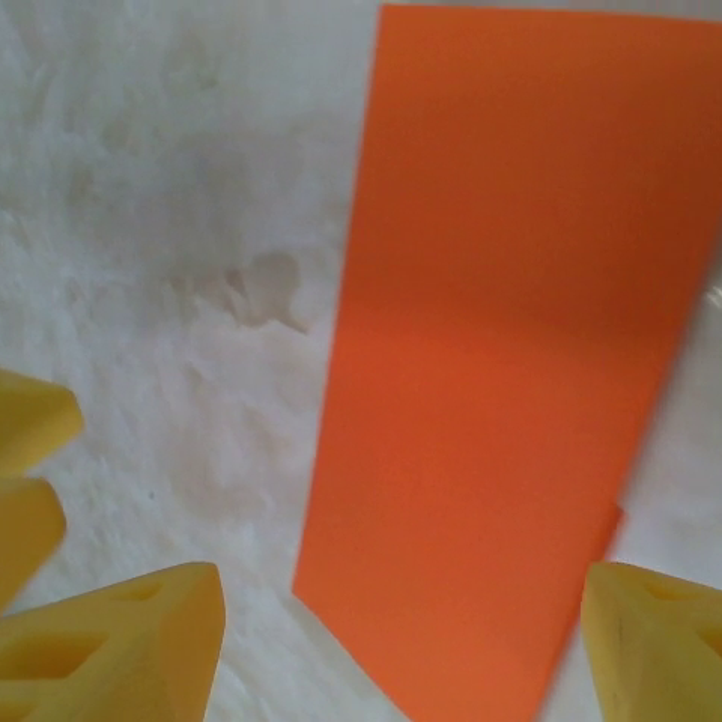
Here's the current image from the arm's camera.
> From the wrist camera view, is the orange sheet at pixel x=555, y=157 on the gripper's left side?
no
> image from the wrist: is it up or down to get on the orange sheet
up
> Moving forward 4.2 inches along where it's aimed, does the hand stay short of the orange sheet?
no
